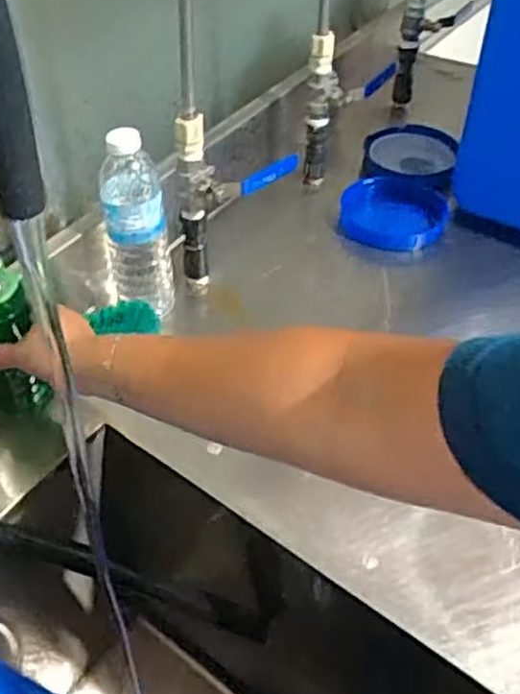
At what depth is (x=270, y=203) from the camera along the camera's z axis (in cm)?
92.6

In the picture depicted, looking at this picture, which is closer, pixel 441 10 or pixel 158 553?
pixel 158 553

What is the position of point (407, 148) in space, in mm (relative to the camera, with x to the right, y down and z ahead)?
(195, -267, 978)

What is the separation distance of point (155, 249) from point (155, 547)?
0.337 m

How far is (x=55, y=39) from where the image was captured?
3.620 feet

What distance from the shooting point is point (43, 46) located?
1114 mm

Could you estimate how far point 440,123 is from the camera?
1.125 m

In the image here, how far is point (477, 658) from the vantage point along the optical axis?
0.558 m

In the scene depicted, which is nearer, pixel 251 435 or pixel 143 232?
pixel 251 435

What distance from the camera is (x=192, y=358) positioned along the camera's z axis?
19.97 inches

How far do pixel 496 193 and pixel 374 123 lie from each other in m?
0.272

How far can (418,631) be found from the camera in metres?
0.567

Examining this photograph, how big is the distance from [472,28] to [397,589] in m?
1.109

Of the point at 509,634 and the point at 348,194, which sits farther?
the point at 348,194

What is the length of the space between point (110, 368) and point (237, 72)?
0.558m

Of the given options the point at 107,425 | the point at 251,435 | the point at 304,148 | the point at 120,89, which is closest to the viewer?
the point at 251,435

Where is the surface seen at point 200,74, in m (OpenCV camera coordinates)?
(-0.074, -0.344, 0.882)

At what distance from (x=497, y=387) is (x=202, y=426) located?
0.219 meters

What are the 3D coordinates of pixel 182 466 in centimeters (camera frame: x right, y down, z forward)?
(-6.8, 9.9, 64.2)

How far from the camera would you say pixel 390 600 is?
581 mm

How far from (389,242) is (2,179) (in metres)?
0.648

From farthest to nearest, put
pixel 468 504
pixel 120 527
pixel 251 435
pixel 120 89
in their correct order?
pixel 120 89
pixel 120 527
pixel 251 435
pixel 468 504

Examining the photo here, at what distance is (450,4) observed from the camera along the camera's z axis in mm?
1343
